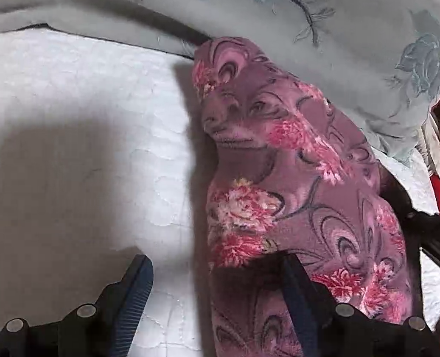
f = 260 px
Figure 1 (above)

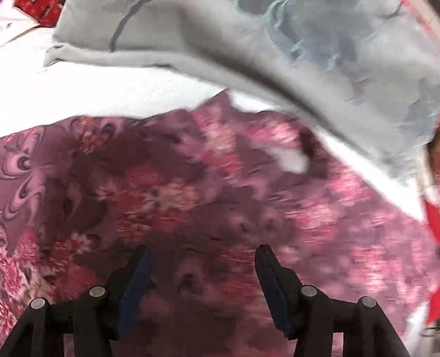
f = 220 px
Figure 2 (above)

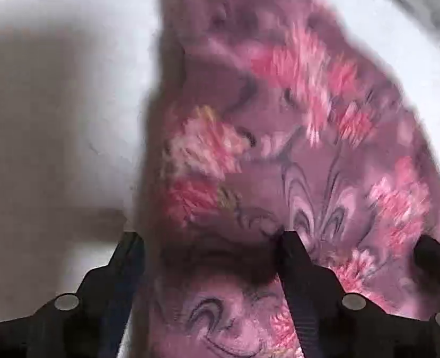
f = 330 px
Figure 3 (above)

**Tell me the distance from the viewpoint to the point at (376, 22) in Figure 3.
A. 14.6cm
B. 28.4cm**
B.

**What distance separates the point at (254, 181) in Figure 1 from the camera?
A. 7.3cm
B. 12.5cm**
B.

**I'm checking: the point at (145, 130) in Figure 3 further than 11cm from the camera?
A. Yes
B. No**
A.

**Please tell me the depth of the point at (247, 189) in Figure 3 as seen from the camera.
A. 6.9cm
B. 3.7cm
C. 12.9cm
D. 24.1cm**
C.

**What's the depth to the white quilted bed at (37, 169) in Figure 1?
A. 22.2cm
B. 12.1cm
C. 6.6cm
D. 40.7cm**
B.

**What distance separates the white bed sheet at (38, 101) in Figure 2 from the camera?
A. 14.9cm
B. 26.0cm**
A.

